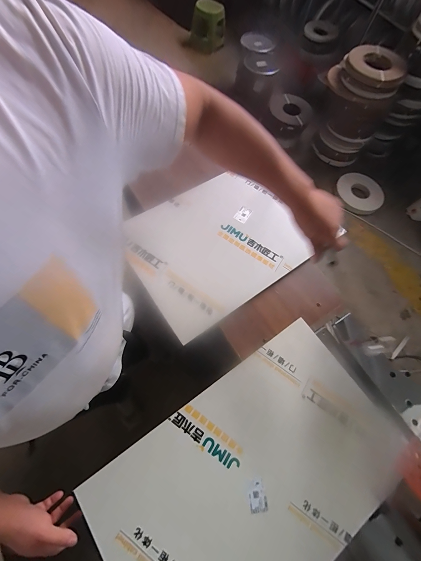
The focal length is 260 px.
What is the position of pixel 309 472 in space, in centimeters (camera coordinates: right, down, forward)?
(21.3, 41.3, 55.0)

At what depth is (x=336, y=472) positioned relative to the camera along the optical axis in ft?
1.805

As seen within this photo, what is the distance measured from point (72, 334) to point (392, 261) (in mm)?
2303

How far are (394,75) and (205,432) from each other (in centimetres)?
232.5

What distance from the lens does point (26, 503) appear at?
1.519ft

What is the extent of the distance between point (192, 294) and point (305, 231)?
330 millimetres

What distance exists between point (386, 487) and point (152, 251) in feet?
2.540

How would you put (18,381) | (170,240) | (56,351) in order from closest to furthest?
(18,381) → (56,351) → (170,240)

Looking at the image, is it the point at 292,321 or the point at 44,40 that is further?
the point at 292,321

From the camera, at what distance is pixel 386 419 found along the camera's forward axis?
58.6 centimetres

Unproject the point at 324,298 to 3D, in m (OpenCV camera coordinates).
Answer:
(0.327, 0.052, 0.734)

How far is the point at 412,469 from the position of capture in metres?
0.526

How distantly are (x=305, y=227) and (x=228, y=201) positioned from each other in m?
0.365

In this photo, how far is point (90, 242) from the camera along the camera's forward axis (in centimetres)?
27.0

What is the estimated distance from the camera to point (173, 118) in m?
0.342

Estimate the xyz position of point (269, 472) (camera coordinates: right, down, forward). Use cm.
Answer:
(12.6, 40.7, 54.0)

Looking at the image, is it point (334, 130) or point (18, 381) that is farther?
point (334, 130)

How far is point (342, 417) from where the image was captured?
0.587 meters

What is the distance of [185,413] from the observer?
22.30 inches

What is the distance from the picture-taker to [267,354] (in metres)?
0.638

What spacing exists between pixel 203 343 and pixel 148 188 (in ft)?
1.972

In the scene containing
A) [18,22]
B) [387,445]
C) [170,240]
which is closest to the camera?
[18,22]
